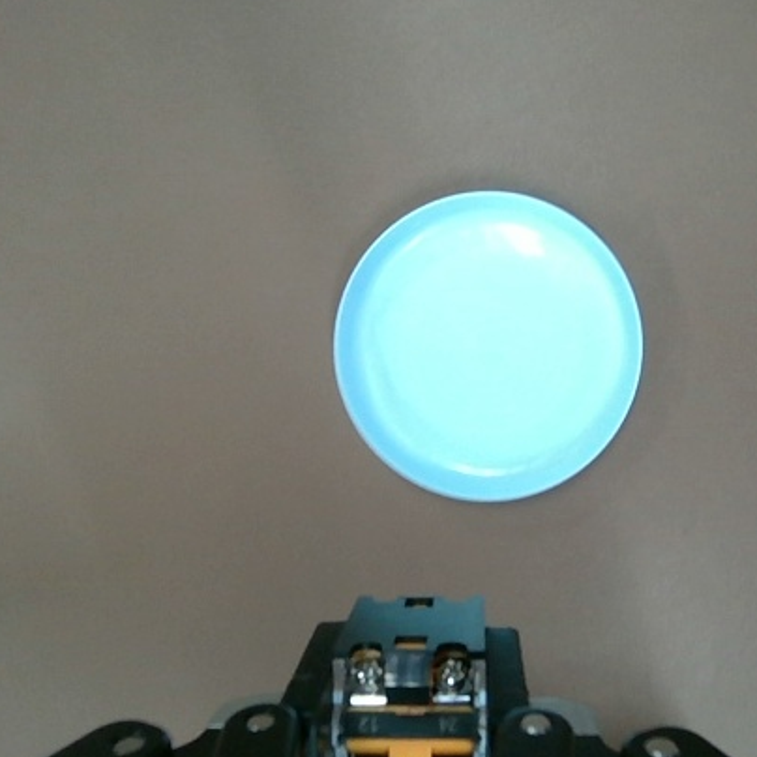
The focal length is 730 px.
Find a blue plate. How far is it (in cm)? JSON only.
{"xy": [489, 343], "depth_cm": 45.2}
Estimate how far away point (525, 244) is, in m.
0.440
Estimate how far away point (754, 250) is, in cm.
43.6
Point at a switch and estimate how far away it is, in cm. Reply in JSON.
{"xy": [413, 688], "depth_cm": 13.9}
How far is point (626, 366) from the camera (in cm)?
44.0
